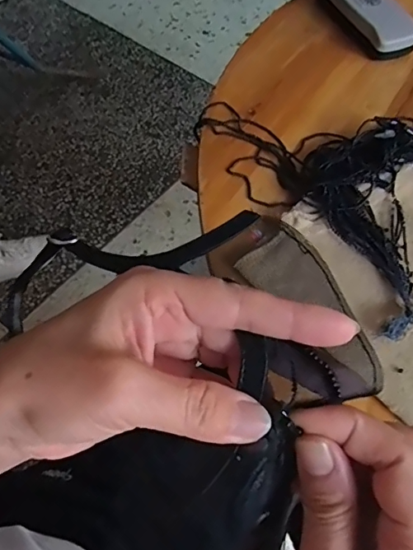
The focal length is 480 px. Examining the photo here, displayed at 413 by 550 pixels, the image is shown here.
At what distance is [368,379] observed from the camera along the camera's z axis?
0.191m

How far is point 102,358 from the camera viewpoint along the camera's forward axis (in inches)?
6.54

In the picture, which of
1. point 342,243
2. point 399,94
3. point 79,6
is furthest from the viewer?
point 79,6

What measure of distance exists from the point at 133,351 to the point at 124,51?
5.751ft

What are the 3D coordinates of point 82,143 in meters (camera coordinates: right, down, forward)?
(-0.388, -0.412, 1.483)

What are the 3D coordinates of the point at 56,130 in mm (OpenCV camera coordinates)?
(-482, -464, 1515)

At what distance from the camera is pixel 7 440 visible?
0.604 ft

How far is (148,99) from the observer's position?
1592 millimetres

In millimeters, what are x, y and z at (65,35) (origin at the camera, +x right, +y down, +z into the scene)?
(-532, -903, 1773)

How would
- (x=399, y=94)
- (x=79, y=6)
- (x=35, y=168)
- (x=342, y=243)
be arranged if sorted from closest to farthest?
(x=342, y=243), (x=399, y=94), (x=35, y=168), (x=79, y=6)

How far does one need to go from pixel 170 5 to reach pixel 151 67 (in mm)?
385

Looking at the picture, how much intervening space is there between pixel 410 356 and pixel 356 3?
45.9 cm

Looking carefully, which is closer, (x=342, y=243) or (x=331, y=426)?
(x=331, y=426)

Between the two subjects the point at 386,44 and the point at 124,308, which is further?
the point at 386,44

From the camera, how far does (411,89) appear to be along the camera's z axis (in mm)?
573

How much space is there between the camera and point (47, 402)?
0.539 feet

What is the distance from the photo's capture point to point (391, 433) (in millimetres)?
178

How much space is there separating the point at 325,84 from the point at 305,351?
18.76 inches

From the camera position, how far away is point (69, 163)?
1.446 meters

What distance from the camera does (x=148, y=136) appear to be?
1.524 m

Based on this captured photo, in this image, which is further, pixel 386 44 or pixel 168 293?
pixel 386 44

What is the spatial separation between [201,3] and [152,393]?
6.601 feet

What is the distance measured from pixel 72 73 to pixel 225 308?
1.655 meters
